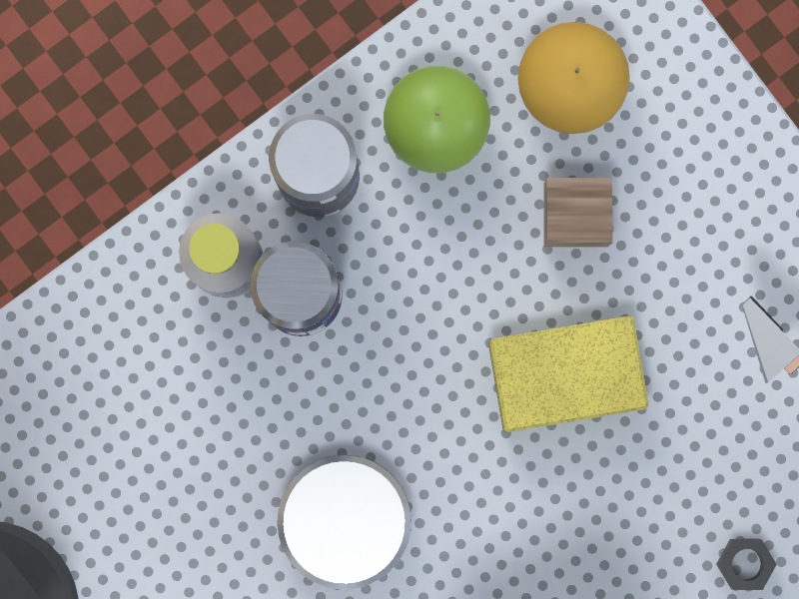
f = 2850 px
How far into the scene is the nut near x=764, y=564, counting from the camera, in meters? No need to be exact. 1.8 m
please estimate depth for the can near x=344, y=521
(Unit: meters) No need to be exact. 1.8 m
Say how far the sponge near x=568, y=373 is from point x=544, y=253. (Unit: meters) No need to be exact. 0.1 m
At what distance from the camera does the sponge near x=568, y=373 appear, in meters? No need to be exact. 1.8 m
